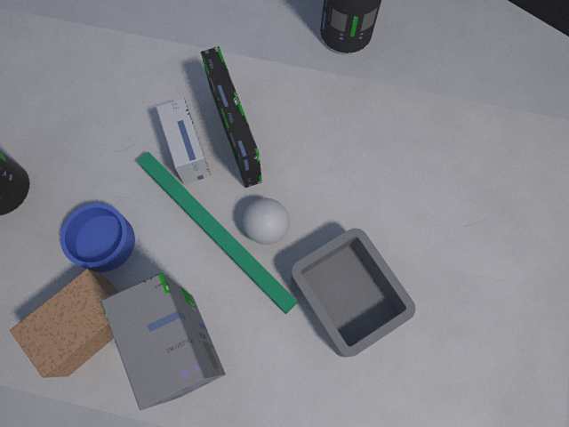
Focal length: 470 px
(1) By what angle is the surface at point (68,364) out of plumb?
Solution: approx. 0 deg
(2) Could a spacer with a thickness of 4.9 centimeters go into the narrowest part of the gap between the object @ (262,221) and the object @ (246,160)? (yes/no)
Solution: no
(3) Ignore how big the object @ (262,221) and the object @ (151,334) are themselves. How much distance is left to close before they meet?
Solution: approx. 6.7 centimeters
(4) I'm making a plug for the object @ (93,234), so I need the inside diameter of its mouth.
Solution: approx. 4.7 centimeters
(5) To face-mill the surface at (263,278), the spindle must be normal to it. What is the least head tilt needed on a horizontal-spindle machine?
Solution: approx. 90 deg
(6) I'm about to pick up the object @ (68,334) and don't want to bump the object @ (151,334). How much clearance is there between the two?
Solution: approx. 0.9 centimeters
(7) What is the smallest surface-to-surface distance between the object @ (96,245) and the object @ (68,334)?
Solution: approx. 0.5 centimeters
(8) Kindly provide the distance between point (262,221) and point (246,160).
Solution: approx. 5.0 centimeters
